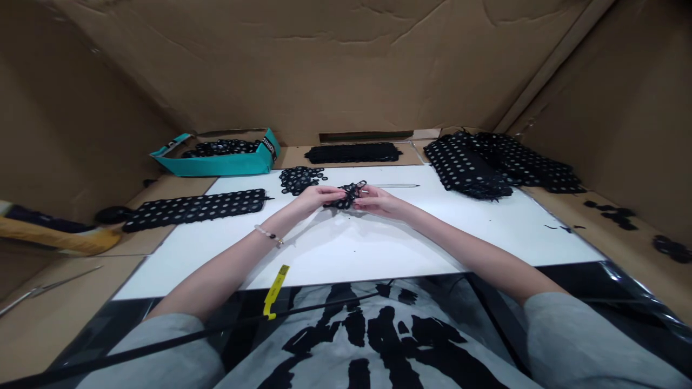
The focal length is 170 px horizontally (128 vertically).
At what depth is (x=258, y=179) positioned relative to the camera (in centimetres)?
52.7

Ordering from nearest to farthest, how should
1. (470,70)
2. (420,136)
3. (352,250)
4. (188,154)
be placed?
(352,250) < (470,70) < (188,154) < (420,136)

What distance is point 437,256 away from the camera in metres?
0.325

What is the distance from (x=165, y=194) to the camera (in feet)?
1.511

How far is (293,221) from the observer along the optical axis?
318 millimetres

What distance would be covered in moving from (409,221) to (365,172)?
0.858 feet

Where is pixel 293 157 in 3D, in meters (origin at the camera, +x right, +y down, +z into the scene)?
(-0.206, -0.165, 0.614)

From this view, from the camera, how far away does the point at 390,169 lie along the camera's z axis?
55.5 centimetres

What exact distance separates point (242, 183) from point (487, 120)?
2.888 feet

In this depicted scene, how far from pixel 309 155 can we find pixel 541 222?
0.653 m

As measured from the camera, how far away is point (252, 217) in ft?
1.378

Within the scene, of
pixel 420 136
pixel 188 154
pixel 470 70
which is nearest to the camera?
pixel 470 70

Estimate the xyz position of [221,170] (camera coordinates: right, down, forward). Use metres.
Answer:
(-0.379, -0.083, 0.505)

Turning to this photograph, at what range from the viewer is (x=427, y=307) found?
0.326 meters

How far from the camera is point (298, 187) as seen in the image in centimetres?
46.8

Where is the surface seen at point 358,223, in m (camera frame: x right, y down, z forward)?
(0.013, 0.093, 0.391)

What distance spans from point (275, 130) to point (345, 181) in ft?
1.219

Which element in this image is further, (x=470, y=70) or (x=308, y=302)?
(x=470, y=70)

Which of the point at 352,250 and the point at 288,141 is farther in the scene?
the point at 288,141

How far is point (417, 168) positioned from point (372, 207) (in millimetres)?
282

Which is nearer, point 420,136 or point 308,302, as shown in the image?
point 308,302

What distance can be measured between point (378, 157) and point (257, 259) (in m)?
0.483

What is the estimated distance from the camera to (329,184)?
1.651ft
